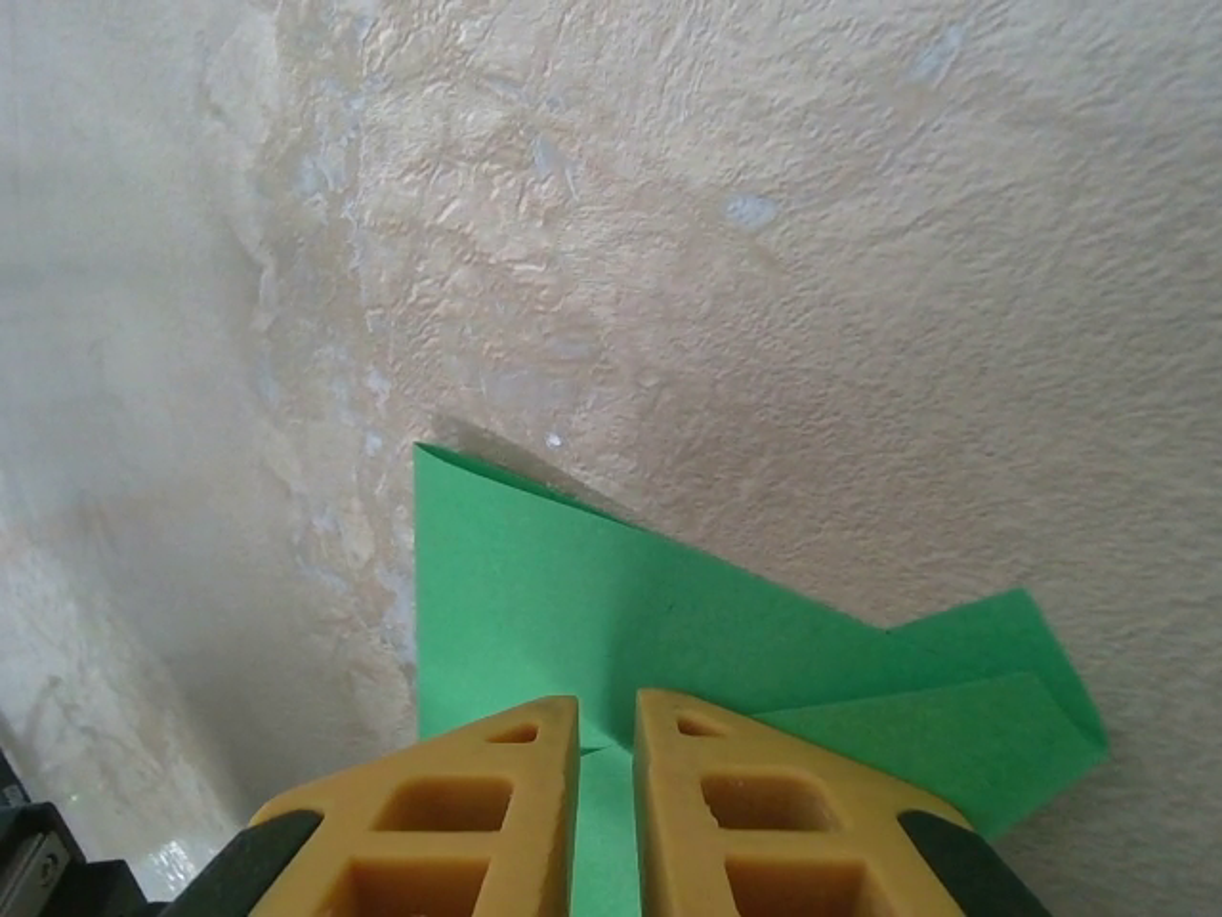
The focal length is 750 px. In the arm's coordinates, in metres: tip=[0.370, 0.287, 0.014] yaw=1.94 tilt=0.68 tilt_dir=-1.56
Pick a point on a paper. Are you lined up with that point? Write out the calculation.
Paper: at (545, 597)
Going straight down, the gripper lands at: (616, 721)
Gap right in the image ≈ -0.011 m
Gap up in the image ≈ 0.015 m
Image right, in the arm's axes = (cos(yaw), sin(yaw)) = (cos(1.94), sin(1.94)) = (-0.361, 0.933)
Image up, in the arm's axes = (-sin(yaw), cos(yaw)) = (-0.933, -0.361)
Move = gap right · image right + gap up · image up = -0.011 · (-0.361, 0.933) + 0.015 · (-0.933, -0.361) = (-0.010, -0.016) m
New position = tip + move = (0.370, 0.287) + (-0.010, -0.016) = (0.360, 0.271) m
Length of the move = √((-0.010)² + (-0.016)²) = 0.019 m
Lined up (within 0.02 m)? 0.019 < 0.02, so yes
